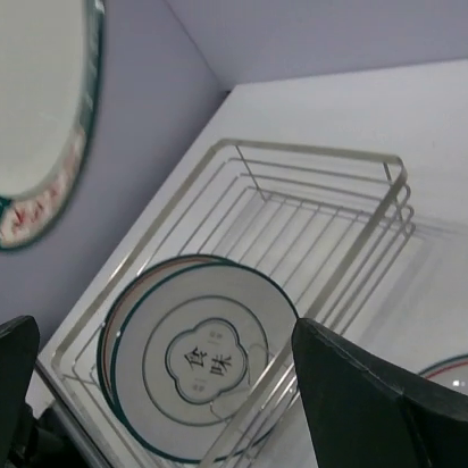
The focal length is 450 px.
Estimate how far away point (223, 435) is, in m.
0.389
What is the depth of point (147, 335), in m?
0.402
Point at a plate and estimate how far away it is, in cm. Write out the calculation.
Location: (197, 341)
Opposite edges: (131, 433), (250, 268)
Size in the image = √((250 − 131)² + (433 − 268)²) = 203 px
Physical size ≈ 18.7 cm
Distance = focal length × physical size ÷ size in the image = 450 × 18.7 ÷ 203 = 41.5 cm
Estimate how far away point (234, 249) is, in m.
0.662
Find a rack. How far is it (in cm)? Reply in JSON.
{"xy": [312, 216], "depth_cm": 59.9}
